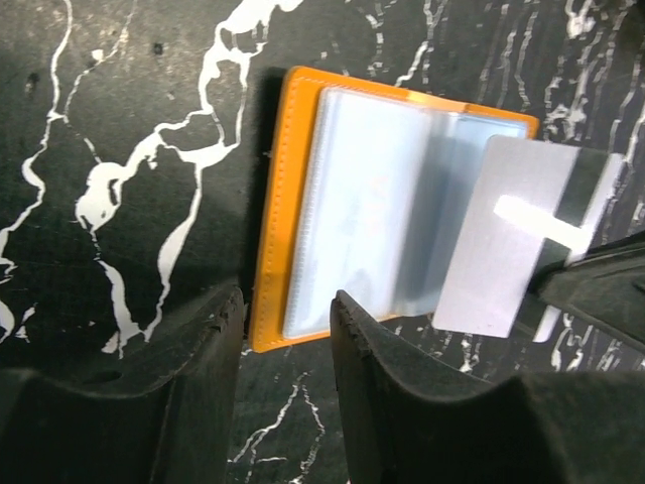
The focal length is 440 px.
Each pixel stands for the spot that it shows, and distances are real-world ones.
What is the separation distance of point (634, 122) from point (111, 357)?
0.36 meters

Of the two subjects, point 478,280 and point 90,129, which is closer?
point 90,129

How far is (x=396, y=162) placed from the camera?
0.577 ft

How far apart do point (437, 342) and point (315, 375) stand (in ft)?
0.29

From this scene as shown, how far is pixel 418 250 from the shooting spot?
0.20m

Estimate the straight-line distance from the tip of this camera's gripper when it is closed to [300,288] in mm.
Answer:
17

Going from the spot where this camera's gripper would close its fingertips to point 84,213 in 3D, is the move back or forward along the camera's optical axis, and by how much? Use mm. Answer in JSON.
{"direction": "back", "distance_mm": 28}

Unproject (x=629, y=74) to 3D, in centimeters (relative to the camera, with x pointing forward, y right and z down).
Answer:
(29.4, 19.8, -10.8)

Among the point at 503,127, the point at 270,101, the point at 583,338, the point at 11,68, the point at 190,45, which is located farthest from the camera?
the point at 583,338

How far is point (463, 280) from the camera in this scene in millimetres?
188

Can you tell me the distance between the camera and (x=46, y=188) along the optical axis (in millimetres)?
113

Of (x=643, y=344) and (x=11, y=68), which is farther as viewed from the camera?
(x=643, y=344)

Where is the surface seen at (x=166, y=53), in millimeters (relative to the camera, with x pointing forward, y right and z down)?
(122, -45, -54)

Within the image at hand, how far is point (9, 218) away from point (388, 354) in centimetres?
10.3

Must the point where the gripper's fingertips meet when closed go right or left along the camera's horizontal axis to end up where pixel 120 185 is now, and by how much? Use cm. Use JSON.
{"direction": "left", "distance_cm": 4.7}

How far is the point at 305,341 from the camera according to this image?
19.0 centimetres

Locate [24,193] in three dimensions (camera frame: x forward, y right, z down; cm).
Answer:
(11.0, -8.0, -1.3)

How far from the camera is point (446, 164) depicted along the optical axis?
0.642 ft

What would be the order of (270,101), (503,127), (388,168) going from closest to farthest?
(270,101)
(388,168)
(503,127)

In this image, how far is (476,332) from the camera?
0.20 m

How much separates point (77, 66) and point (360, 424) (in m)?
0.11

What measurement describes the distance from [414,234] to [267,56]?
0.326ft

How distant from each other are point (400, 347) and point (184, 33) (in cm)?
10.4

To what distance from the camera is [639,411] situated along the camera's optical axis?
3.3cm

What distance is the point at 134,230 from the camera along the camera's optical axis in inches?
5.16

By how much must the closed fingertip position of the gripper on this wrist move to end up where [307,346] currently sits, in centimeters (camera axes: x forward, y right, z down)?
(4.3, 0.6, 2.7)
